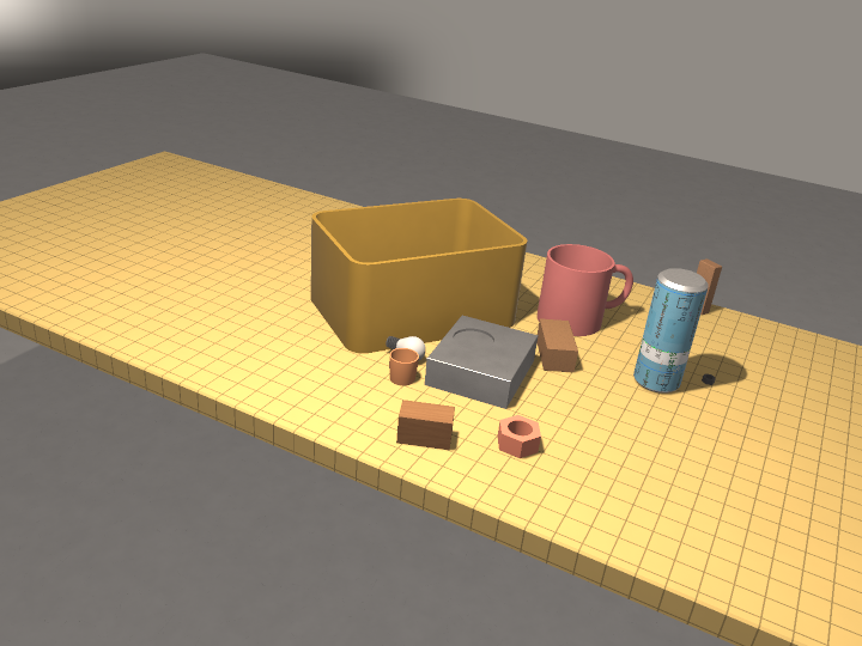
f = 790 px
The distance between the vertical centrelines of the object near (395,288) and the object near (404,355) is 16.2cm.
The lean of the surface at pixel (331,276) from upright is 0 deg.
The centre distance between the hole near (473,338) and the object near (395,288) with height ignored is 14.2cm.
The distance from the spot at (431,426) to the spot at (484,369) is 11.0cm.
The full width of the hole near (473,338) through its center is 4.7cm.
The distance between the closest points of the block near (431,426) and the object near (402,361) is 7.1cm.
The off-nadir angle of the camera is 61 deg.
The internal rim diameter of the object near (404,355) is 2.9cm.
